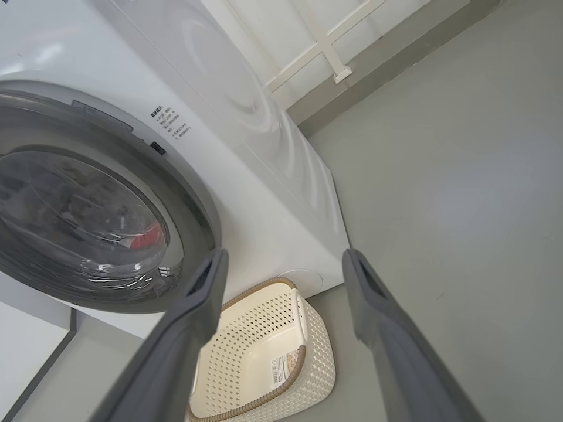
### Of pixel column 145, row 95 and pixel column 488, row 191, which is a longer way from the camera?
pixel column 488, row 191

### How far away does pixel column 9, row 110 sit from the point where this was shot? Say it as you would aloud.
thirty-three centimetres

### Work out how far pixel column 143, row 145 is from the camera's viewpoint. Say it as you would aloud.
thirty-seven centimetres

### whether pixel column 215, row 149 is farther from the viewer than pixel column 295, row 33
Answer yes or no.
no

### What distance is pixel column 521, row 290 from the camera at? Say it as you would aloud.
forty-four centimetres

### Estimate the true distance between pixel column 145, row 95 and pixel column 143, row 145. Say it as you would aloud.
six centimetres

